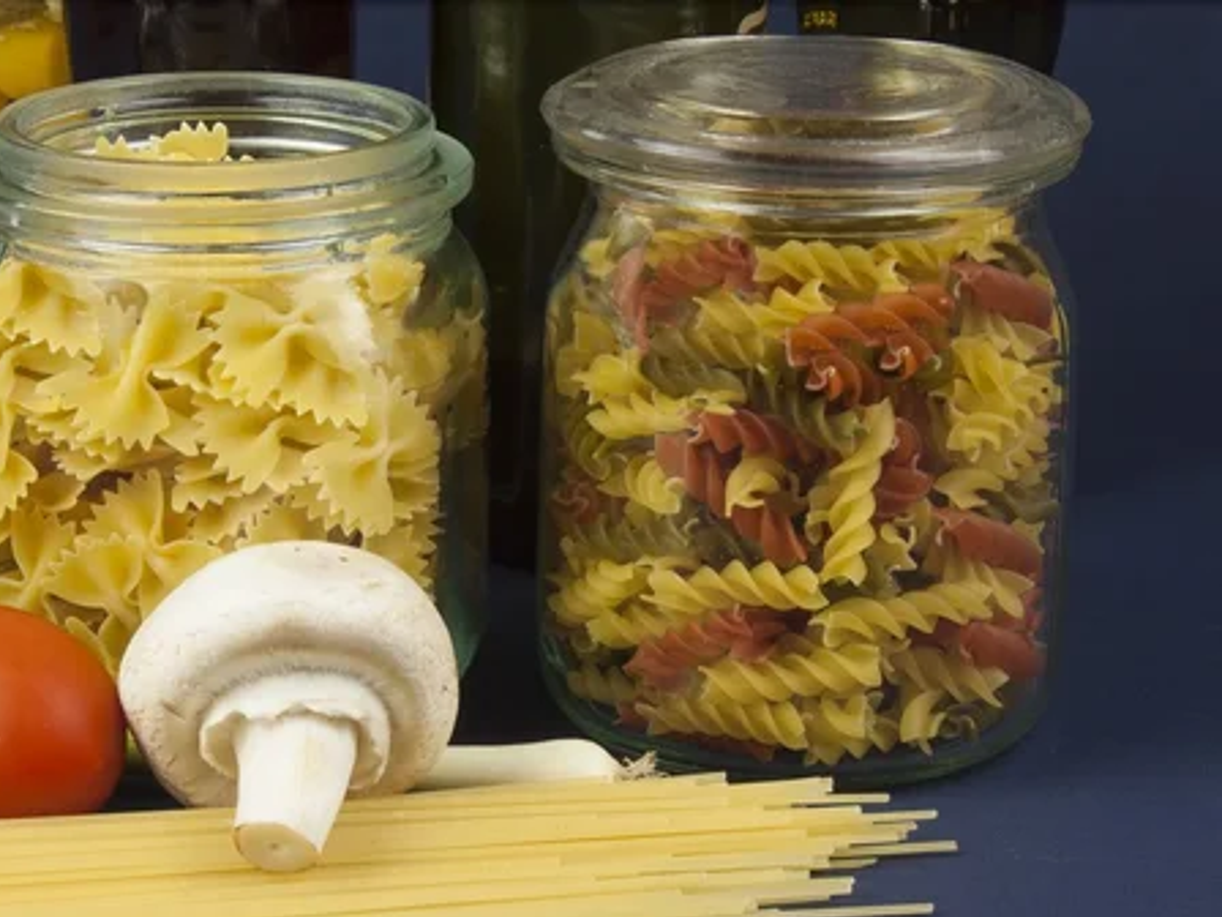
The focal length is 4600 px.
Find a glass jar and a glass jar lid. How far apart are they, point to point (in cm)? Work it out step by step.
Glass jar: at (808, 405), depth ≈ 89.3 cm
Glass jar lid: at (814, 121), depth ≈ 91.3 cm
Offset across the image ≈ 5.7 cm
Depth offset = 91.3 − 89.3 = 2.0 cm
Total distance = √(offset across the image² + depth offset²) = √(5.7² + 2.0²) = 6.0 cm
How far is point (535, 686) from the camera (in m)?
0.988
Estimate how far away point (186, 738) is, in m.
0.880
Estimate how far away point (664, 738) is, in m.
0.931
